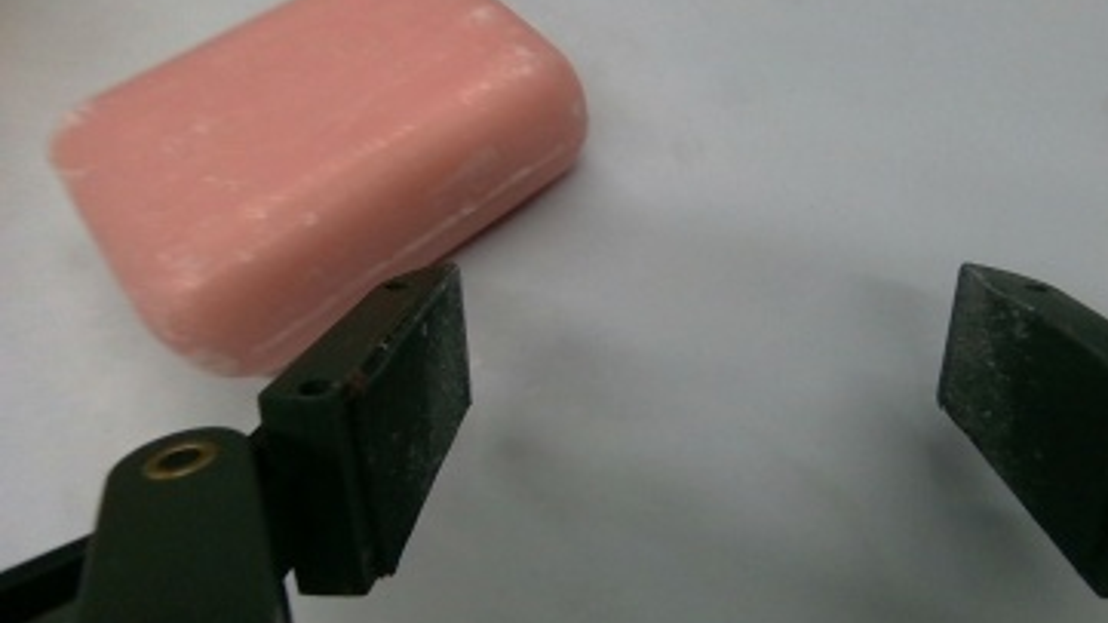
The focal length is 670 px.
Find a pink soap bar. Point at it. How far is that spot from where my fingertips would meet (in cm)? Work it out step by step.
Where the fingertips would meet: at (702, 320), depth: about 11.2 cm
Pink soap bar: at (290, 164), depth: about 10.0 cm
Forward = object depth - fingertip depth = 10.0 - 11.2 = -1.2 cm
Right of the fingertips: about -6.3 cm
Down from the fingertips: about -2.4 cm
Distance = sqrt(forward^2 + right^2 + down^2) = sqrt((-1.2)^2 + (-6.3)^2 + (-2.4)^2) = 6.8 cm
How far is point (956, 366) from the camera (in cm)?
9.3
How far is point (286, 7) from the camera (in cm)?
11.6
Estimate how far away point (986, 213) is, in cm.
13.0
